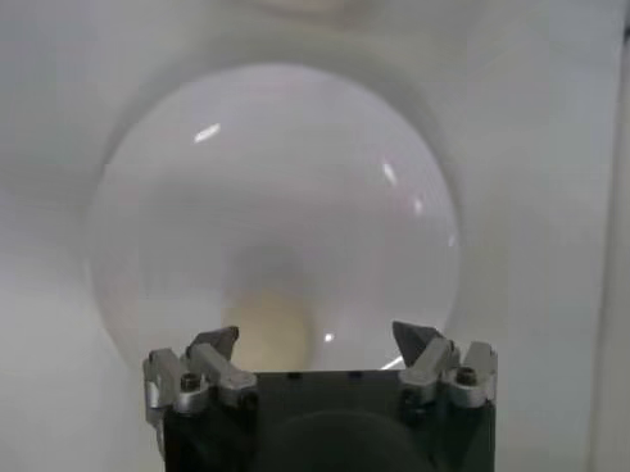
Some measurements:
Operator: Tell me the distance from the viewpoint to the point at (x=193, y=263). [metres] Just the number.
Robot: 0.369
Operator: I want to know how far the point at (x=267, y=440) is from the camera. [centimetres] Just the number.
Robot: 13.0
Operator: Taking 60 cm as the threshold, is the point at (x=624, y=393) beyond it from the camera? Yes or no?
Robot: No
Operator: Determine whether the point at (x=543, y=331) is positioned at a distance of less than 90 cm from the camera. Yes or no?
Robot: Yes
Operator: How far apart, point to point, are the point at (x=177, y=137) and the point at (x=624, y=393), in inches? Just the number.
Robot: 18.3
